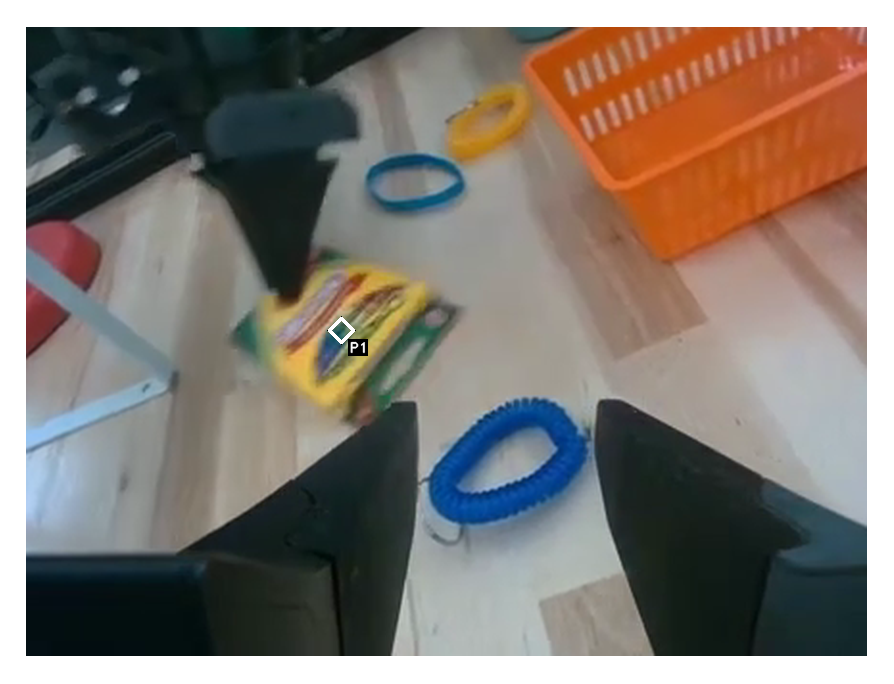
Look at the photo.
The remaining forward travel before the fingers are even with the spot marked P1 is 6.8 inches.
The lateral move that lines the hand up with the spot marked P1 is 2.5 inches left.
